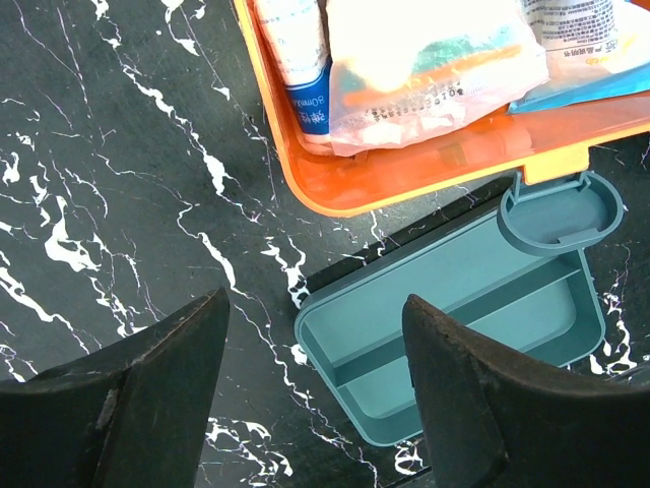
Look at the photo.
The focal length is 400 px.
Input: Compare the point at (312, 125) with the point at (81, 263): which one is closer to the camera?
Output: The point at (312, 125)
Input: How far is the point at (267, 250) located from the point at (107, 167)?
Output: 12.4 centimetres
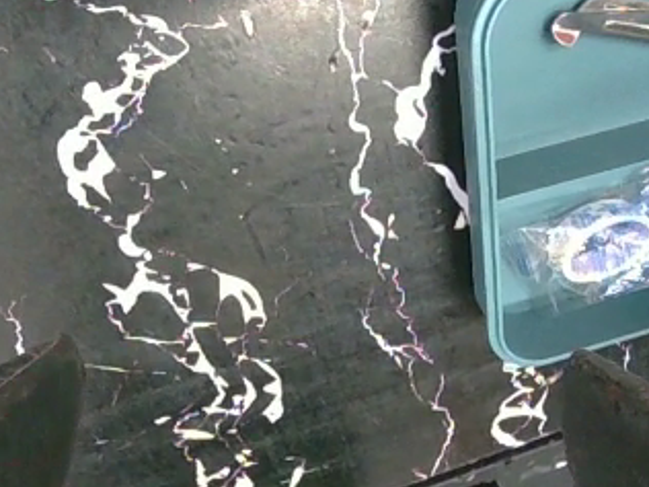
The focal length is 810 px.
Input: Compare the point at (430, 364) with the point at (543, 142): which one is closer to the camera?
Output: The point at (543, 142)
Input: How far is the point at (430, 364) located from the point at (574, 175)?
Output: 10.4 centimetres
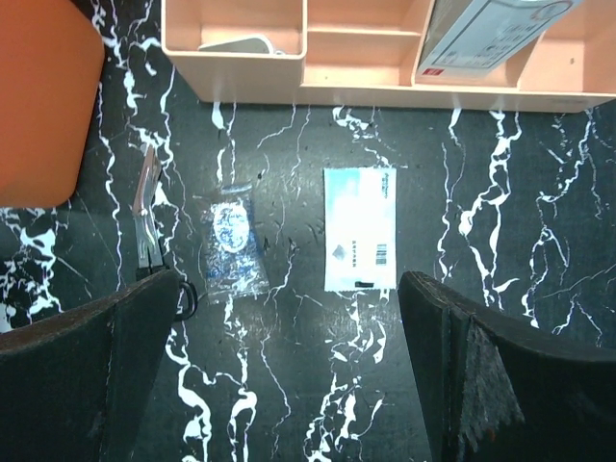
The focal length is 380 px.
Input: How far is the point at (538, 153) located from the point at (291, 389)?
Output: 29.1 centimetres
